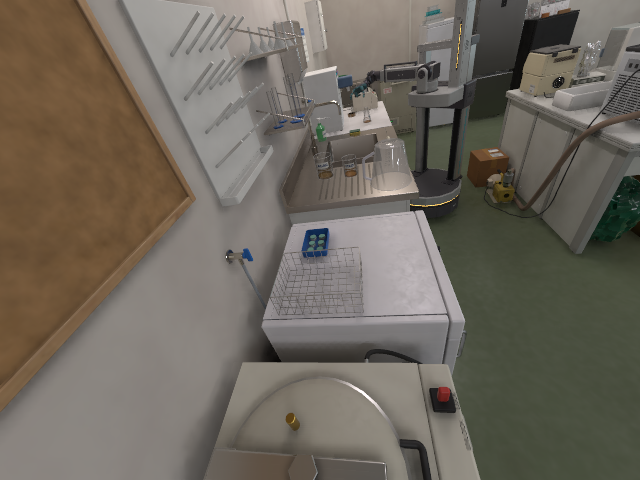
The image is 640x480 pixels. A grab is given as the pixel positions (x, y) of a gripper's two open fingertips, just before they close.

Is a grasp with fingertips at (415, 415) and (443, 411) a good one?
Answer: No

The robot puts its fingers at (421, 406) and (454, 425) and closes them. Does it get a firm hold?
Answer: No

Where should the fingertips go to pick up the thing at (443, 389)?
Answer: [[428, 387], [459, 403]]

